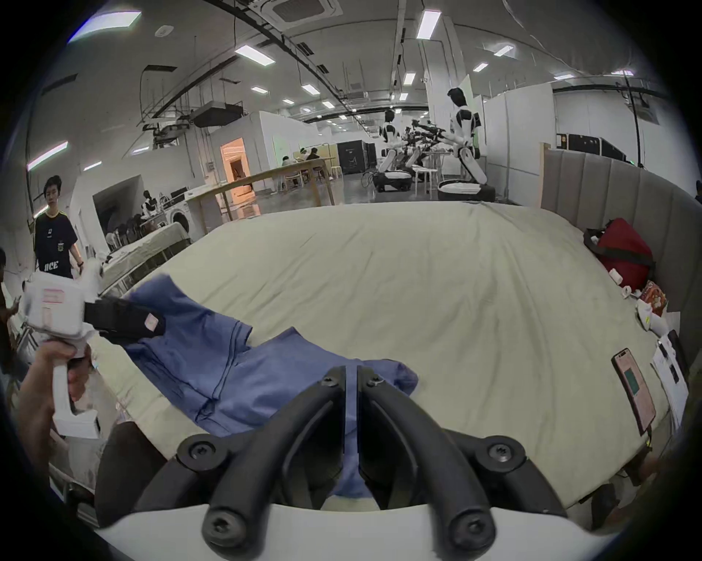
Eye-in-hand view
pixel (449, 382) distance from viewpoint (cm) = 21.2
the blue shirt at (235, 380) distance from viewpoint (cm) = 22.6
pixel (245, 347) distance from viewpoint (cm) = 27.6
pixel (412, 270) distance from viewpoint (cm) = 42.7
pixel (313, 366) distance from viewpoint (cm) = 22.4
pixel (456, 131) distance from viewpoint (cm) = 178.2
